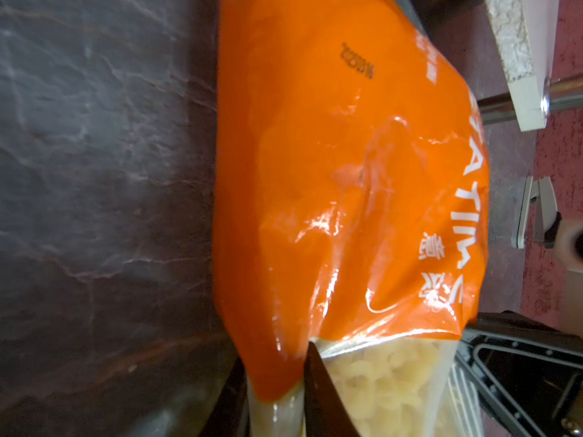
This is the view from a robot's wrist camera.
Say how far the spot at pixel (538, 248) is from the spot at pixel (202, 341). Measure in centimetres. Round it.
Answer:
81 cm
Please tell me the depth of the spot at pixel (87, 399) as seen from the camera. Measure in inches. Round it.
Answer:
3 in
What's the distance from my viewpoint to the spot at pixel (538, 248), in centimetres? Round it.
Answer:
61 cm
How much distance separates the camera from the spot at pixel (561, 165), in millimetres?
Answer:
622 mm
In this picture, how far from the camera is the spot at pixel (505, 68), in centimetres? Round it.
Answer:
19 cm
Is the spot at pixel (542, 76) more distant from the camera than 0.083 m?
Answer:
yes
